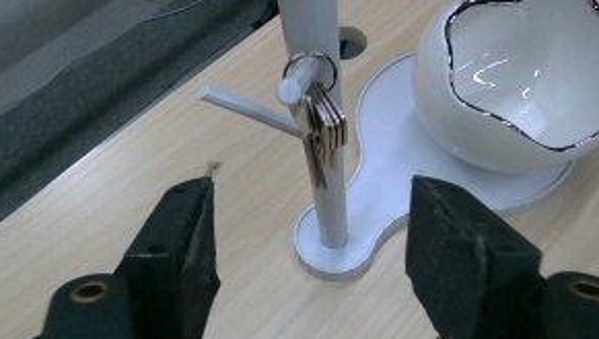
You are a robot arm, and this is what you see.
Q: In three-dimensional space, how far apart are the glossy white bowl at x=525, y=64 and the spot at pixel x=110, y=17? [metres]
A: 1.649
Q: In three-dimensional space, how far apart are the spot at pixel x=112, y=70 and the spot at pixel x=178, y=85? [metres]
A: 0.264
Q: In three-dimensional space, how far apart are the spot at pixel x=186, y=198 and the spot at pixel x=381, y=333? [metres]
A: 0.240
Q: In three-dimensional space, how far apart are the spot at pixel x=513, y=136 and the spot at pixel x=490, y=274? [metres]
A: 0.225
Q: please estimate depth for the spot at pixel x=112, y=70
[metres]
A: 1.488
Q: What is the distance between the camera and the glossy white bowl at x=525, y=64? [metres]
A: 0.344
Q: Out of the spot at pixel x=186, y=198 and the spot at pixel x=513, y=136, which is closer in?
A: spot at pixel x=186, y=198
Q: Between the spot at pixel x=110, y=17 and the spot at pixel x=178, y=85, what's closest to the camera?
A: spot at pixel x=178, y=85
